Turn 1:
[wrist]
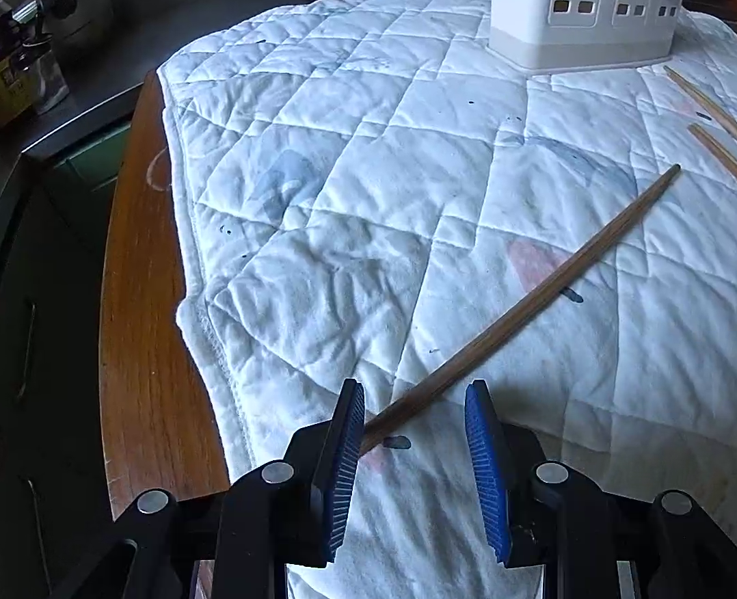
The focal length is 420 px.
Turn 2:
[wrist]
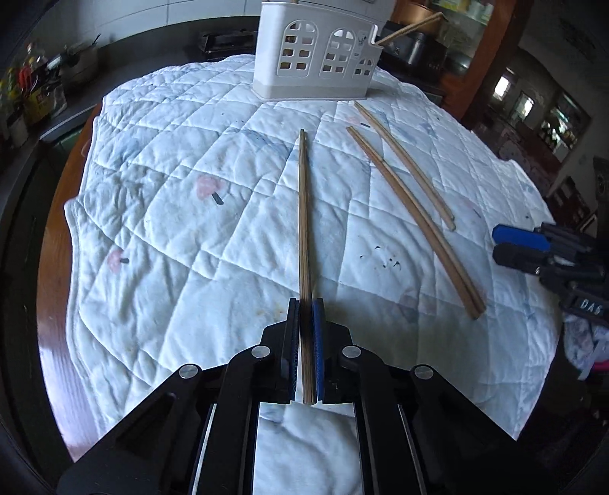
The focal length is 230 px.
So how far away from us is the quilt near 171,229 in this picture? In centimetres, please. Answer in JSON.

{"estimate_cm": 14.5}

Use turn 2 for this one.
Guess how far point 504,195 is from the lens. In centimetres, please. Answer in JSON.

{"estimate_cm": 28.1}

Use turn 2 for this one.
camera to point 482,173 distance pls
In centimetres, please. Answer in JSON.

{"estimate_cm": 29.7}

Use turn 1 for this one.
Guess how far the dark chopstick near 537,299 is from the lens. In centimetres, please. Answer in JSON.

{"estimate_cm": 14.7}

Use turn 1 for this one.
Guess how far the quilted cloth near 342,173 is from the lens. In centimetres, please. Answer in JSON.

{"estimate_cm": 20.5}

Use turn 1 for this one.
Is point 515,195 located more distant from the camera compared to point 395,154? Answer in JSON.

{"estimate": false}

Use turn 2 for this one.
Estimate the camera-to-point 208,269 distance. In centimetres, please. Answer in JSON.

{"estimate_cm": 13.6}

